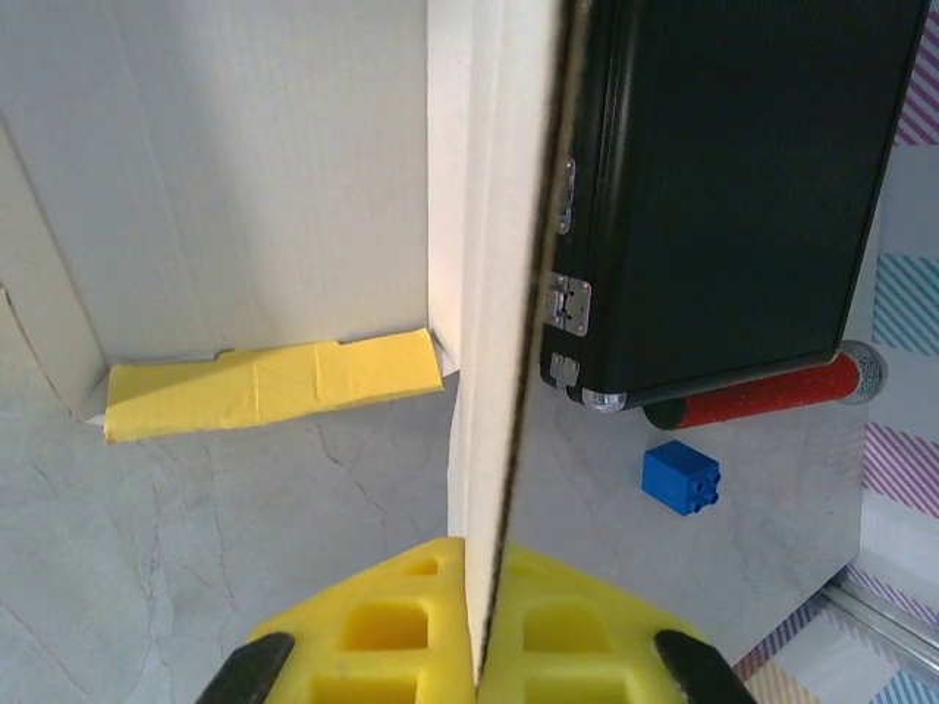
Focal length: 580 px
Question: Would a 0.03m slot accommodate the blue brick near 680,475 widthwise? Write 1 for yes and 0 for no.
Answer: 0

Question: Tell me how far into the scene the blue brick near 680,475 sits, measured from the camera.
Answer: about 0.380m

Question: Tell me the distance between the blue brick near 680,475 and the black case near 735,128.
Answer: about 0.220m

